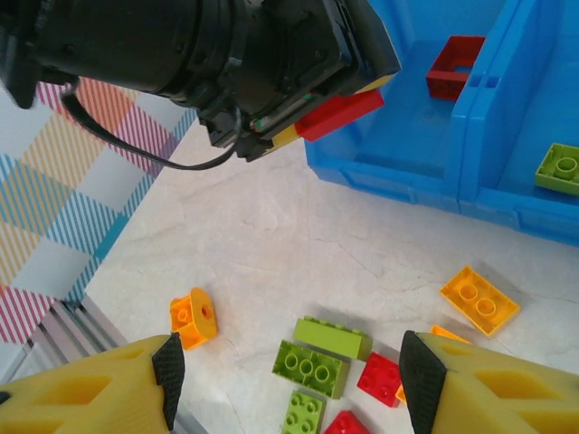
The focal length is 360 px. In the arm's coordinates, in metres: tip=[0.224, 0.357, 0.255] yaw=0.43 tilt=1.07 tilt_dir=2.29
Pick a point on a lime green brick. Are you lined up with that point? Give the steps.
Lime green brick: at (557, 174)
Spot straight below the gripper: (435, 404)
Offset right in the image ≈ 0.130 m
Offset up in the image ≈ 0.156 m
Image right, in the arm's axes = (cos(yaw), sin(yaw)) = (cos(0.43), sin(0.43)) = (0.909, 0.417)
Image up, in the arm's axes = (-sin(yaw), cos(yaw)) = (-0.417, 0.909)
Move = offset right · image right + offset up · image up = 0.130 · (0.909, 0.417) + 0.156 · (-0.417, 0.909) = (0.053, 0.196) m
Target = tip + move = (0.224, 0.357) + (0.053, 0.196) = (0.277, 0.553) m
Length of the move = √(0.053² + 0.196²) = 0.203 m
Lined up (within 0.02 m)? 0.203 ≥ 0.02, so no
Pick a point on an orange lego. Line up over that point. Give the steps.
Orange lego: at (194, 321)
Spot straight below the gripper: (435, 404)
Offset right in the image ≈ -0.219 m
Offset up in the image ≈ 0.084 m
Image right, in the arm's axes = (cos(yaw), sin(yaw)) = (cos(0.43), sin(0.43)) = (0.909, 0.417)
Image up, in the arm's axes = (-sin(yaw), cos(yaw)) = (-0.417, 0.909)
Move = offset right · image right + offset up · image up = -0.219 · (0.909, 0.417) + 0.084 · (-0.417, 0.909) = (-0.234, -0.015) m
Target = tip + move = (0.224, 0.357) + (-0.234, -0.015) = (-0.010, 0.342) m
Length of the move = √((-0.234)² + (-0.015)²) = 0.234 m
Lined up already (within 0.02 m)? 0.234 ≥ 0.02, so no
